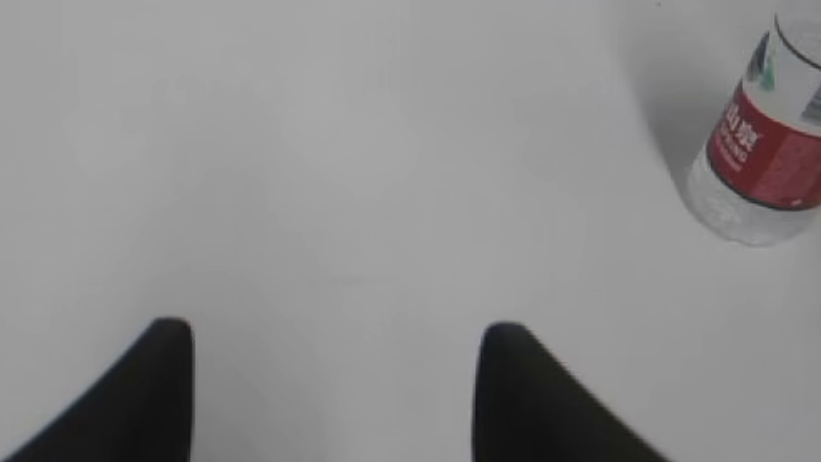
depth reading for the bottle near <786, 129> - 365 mm.
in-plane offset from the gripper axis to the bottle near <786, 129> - Right: 199 mm, down: 53 mm.
